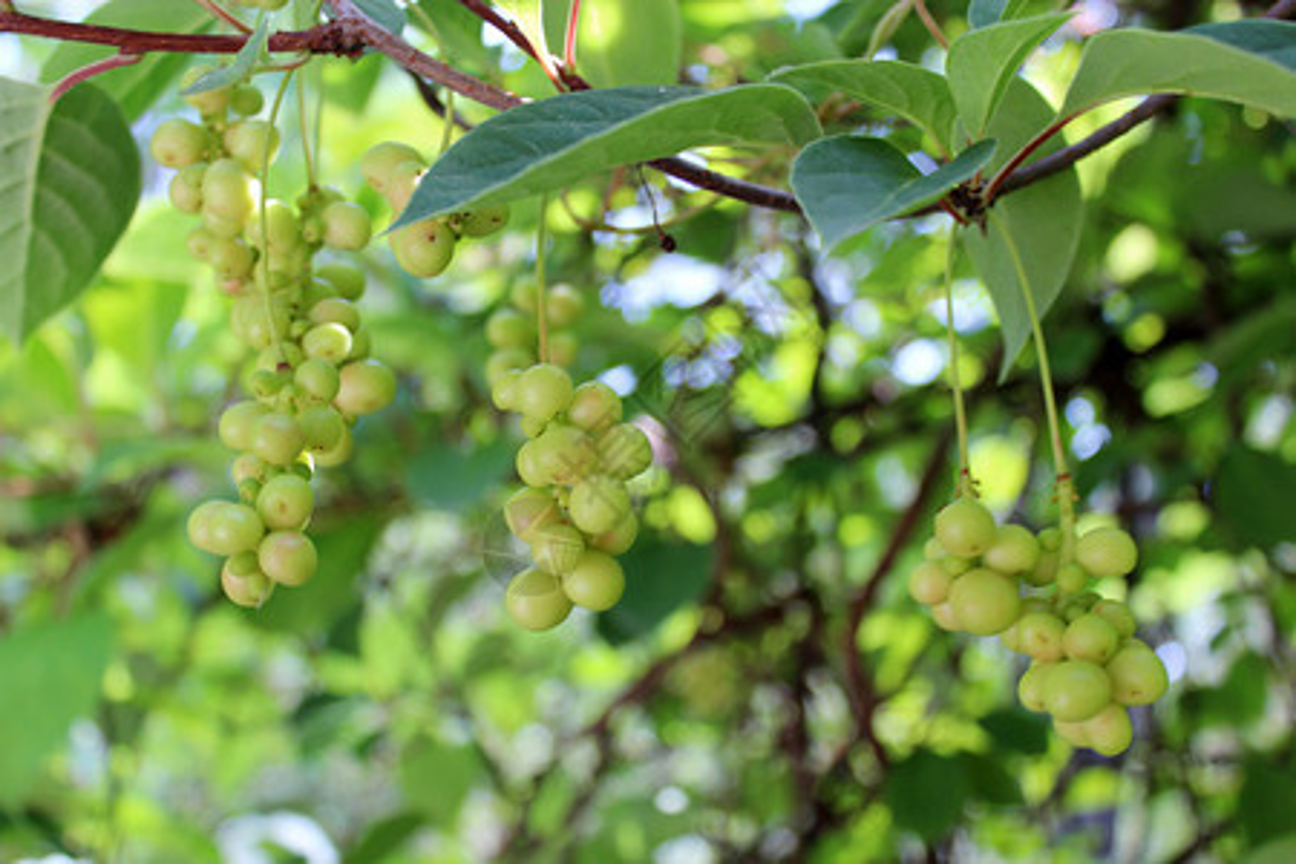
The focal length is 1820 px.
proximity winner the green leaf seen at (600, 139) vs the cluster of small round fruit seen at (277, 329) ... The green leaf.
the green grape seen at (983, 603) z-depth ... 219 mm.
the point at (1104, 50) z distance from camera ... 215 mm.
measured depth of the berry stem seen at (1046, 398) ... 223 mm.
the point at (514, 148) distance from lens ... 199 mm.
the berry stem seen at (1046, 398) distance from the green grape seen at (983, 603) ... 26 mm.
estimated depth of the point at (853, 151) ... 213 mm.
